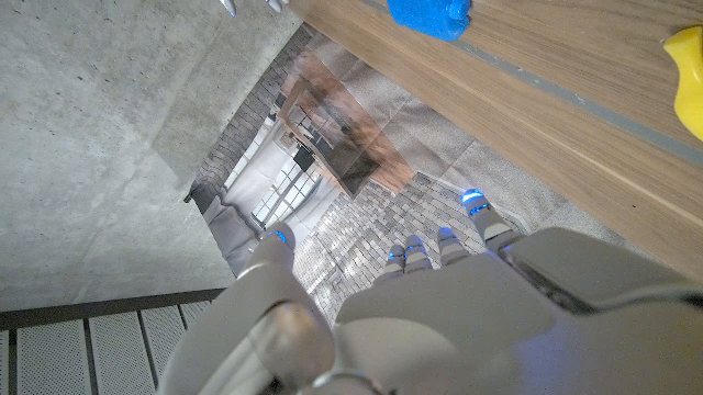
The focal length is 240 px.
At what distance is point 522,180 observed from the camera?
54.1 centimetres

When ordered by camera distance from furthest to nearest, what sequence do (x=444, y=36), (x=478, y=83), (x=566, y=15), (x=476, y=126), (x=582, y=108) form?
(x=476, y=126)
(x=478, y=83)
(x=444, y=36)
(x=582, y=108)
(x=566, y=15)

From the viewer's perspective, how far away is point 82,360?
1.025 metres

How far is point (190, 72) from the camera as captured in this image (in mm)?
871

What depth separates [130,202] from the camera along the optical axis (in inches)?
39.91

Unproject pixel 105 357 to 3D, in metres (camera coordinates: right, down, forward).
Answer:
(-1.094, 0.602, 1.079)

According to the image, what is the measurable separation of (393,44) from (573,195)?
44.1cm

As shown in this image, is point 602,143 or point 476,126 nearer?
point 602,143

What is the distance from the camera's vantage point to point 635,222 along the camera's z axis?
37.2 cm

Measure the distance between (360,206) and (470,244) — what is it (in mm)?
301

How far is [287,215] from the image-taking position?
0.837 m

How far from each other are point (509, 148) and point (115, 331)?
1.733 m

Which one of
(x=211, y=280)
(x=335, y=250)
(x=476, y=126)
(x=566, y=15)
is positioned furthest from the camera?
(x=211, y=280)

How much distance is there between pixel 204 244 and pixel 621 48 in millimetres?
1655

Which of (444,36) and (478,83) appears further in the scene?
(478,83)

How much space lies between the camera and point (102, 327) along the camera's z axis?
1150mm

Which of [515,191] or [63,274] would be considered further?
[63,274]

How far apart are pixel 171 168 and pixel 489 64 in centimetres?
118.5

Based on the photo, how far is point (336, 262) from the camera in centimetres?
72.8

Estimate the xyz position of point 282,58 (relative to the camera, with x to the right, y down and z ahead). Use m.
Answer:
(-0.271, -0.540, 0.945)

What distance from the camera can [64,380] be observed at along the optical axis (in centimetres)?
95.0

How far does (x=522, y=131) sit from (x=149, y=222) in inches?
56.15

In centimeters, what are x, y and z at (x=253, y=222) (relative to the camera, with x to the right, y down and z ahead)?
(-37.1, 4.3, 90.7)
